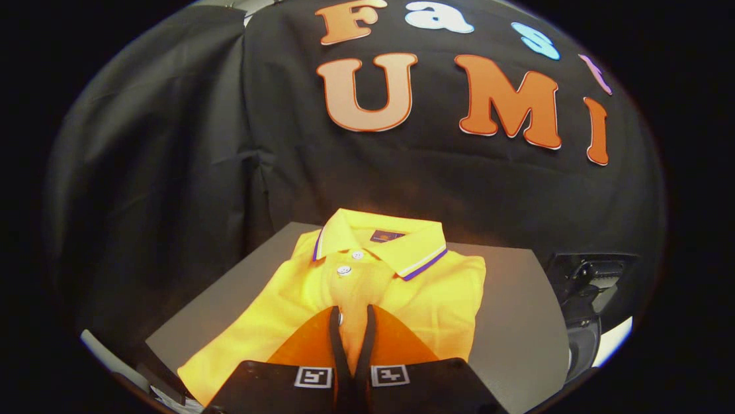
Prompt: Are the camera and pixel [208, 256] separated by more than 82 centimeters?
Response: No

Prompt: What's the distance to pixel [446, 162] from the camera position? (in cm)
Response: 60.1

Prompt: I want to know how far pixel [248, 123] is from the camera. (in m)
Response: 0.639

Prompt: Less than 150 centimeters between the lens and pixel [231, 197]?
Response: Yes

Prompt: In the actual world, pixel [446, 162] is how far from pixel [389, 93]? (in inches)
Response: 11.7

